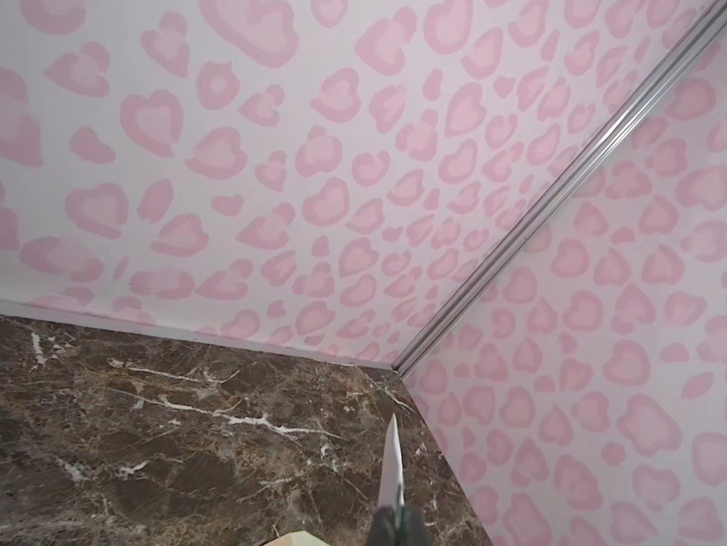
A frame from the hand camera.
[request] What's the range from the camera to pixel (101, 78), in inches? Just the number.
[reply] 16.2
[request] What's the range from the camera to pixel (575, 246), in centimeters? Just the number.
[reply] 77.2
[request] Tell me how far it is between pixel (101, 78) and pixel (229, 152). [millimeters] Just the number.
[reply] 130
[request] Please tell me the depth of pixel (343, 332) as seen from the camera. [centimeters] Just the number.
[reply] 79.9
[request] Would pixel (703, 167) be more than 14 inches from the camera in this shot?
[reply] Yes.
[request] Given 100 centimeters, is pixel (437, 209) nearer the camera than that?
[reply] Yes.
